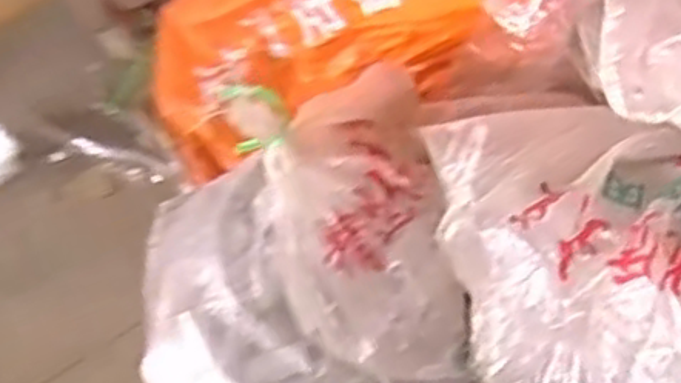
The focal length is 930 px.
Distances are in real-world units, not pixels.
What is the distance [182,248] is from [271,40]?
0.34 meters

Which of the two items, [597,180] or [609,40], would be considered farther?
[597,180]

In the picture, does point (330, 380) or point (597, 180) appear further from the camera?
point (330, 380)

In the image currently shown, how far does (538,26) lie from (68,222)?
88.1cm

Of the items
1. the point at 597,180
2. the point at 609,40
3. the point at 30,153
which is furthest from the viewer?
the point at 30,153

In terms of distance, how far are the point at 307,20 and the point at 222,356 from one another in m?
0.48

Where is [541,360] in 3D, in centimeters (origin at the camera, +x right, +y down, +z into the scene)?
(21.7, 18.3, 99.8)

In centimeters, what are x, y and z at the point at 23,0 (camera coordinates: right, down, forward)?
(-54.5, -32.9, 159.9)

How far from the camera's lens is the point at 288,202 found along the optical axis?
1074 millimetres

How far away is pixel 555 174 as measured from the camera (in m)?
1.02

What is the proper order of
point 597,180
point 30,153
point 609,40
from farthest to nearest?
1. point 30,153
2. point 597,180
3. point 609,40

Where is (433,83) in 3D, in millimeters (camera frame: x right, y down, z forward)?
(134, -155, 1331)

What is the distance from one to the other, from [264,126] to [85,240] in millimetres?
643

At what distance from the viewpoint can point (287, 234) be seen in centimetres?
109.9

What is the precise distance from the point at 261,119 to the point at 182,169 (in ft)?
1.80

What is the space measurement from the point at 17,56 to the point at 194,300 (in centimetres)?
68.8

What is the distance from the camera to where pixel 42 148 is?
67.40 inches

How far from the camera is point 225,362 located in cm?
119.3

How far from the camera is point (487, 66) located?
1.18m

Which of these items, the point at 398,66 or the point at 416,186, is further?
the point at 398,66

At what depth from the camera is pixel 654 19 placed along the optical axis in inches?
36.98

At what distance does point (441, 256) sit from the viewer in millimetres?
1065

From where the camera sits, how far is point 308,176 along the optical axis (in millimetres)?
1061
